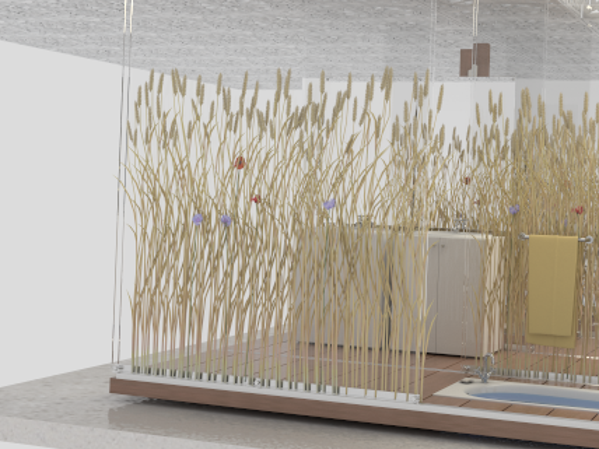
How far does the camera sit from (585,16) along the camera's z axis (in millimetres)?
7248

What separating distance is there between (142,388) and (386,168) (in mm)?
1891

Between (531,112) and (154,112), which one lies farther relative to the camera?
(531,112)

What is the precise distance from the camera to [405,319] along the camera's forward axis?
20.9 ft

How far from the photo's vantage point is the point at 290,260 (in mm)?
6622

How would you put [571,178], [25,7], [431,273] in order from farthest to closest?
[25,7] → [431,273] → [571,178]

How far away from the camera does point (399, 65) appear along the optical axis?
20.9ft

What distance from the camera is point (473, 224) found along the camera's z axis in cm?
752

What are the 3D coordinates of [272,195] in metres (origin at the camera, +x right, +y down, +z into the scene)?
(-0.15, -0.16, 6.66)

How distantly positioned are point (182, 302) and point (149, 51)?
1.42 m

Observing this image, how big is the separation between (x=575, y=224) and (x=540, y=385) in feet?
3.15

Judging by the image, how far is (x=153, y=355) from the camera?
694cm

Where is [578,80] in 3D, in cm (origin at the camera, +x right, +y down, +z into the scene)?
(164, -85, 727)

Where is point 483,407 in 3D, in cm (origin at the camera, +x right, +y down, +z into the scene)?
(94, 93, 636)

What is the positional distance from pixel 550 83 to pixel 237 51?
1926mm

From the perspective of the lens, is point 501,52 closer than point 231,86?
No

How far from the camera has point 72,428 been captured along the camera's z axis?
6355mm

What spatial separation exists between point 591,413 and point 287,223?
1.84 metres

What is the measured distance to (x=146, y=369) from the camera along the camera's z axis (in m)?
6.96

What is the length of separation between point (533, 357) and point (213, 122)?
2.37m

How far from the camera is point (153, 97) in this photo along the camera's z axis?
6923mm

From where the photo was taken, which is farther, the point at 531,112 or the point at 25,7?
the point at 25,7

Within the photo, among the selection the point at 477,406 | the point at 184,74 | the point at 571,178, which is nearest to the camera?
the point at 477,406
